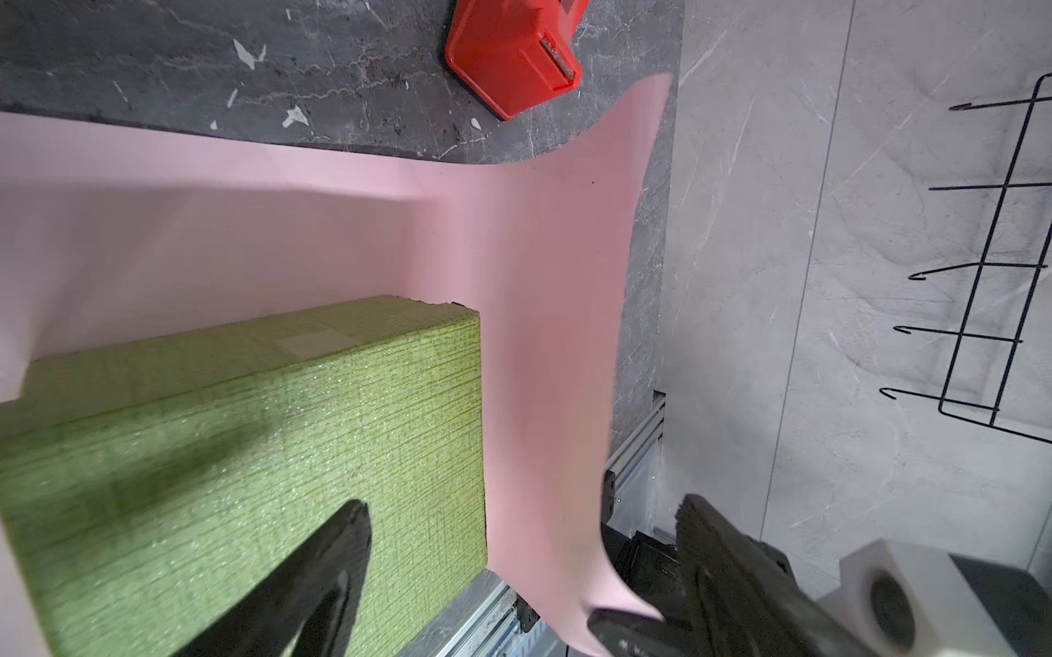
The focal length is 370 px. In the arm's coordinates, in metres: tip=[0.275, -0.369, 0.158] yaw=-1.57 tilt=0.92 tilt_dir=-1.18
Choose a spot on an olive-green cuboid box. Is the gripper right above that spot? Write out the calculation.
Olive-green cuboid box: pixel (184, 450)
Going straight down, the gripper lands at: (381, 442)
Gap right in the picture ~ -0.052 m
Gap up in the picture ~ 0.019 m (measured in the arm's xy plane; from this camera angle, the point appears below the landing spot)
Picture right, in the arm's axes = (cos(yaw), sin(yaw)) = (cos(-1.57), sin(-1.57)) = (0.001, -1.000)
Picture up, in the arm's axes = (-sin(yaw), cos(yaw)) = (1.000, 0.001)
Move = gap right * picture right + gap up * picture up = -0.052 * (0.001, -1.000) + 0.019 * (1.000, 0.001) = (0.019, 0.052) m
New position = tip + move = (0.275, -0.369) + (0.019, 0.052) = (0.294, -0.317) m
Length of the move = sqrt(0.019**2 + 0.052**2) = 0.055 m
Lined up (within 0.02 m)? 0.055 >= 0.02, so no
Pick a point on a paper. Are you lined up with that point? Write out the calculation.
Paper: pixel (162, 234)
Going straight down, the gripper lands at: (381, 442)
Gap right in the picture ~ -0.041 m
Gap up in the picture ~ 0.071 m
Picture right, in the arm's axes = (cos(yaw), sin(yaw)) = (cos(-1.57), sin(-1.57)) = (0.001, -1.000)
Picture up, in the arm's axes = (-sin(yaw), cos(yaw)) = (1.000, 0.001)
Move = gap right * picture right + gap up * picture up = -0.041 * (0.001, -1.000) + 0.071 * (1.000, 0.001) = (0.071, 0.041) m
New position = tip + move = (0.275, -0.369) + (0.071, 0.041) = (0.346, -0.328) m
Length of the move = sqrt(0.071**2 + 0.041**2) = 0.082 m
Lined up (within 0.02 m)? 0.082 >= 0.02, so no
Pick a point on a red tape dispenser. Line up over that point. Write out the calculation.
Red tape dispenser: pixel (509, 53)
Going straight down, the gripper lands at: (381, 442)
Gap right in the picture ~ 0.096 m
Gap up in the picture ~ 0.162 m
Picture right, in the arm's axes = (cos(yaw), sin(yaw)) = (cos(-1.57), sin(-1.57)) = (0.001, -1.000)
Picture up, in the arm's axes = (-sin(yaw), cos(yaw)) = (1.000, 0.001)
Move = gap right * picture right + gap up * picture up = 0.096 * (0.001, -1.000) + 0.162 * (1.000, 0.001) = (0.162, -0.096) m
New position = tip + move = (0.275, -0.369) + (0.162, -0.096) = (0.437, -0.465) m
Length of the move = sqrt(0.162**2 + (-0.096)**2) = 0.188 m
Already lined up (within 0.02 m)? 0.188 >= 0.02, so no
